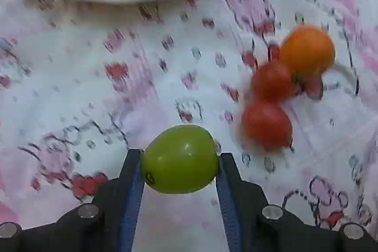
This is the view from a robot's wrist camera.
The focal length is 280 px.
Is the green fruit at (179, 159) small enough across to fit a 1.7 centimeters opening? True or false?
False.
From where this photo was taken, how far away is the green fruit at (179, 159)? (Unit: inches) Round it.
4 inches.
